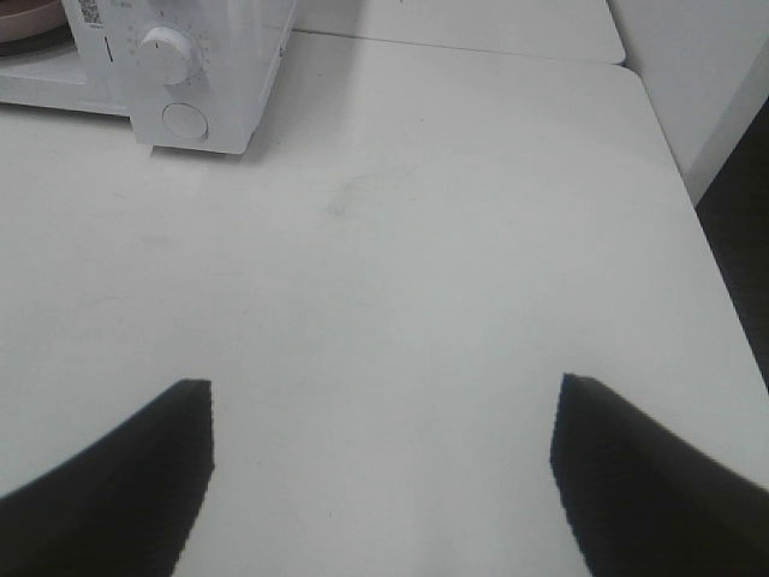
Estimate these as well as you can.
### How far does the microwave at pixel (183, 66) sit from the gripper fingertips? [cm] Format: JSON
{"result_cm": 39.0}

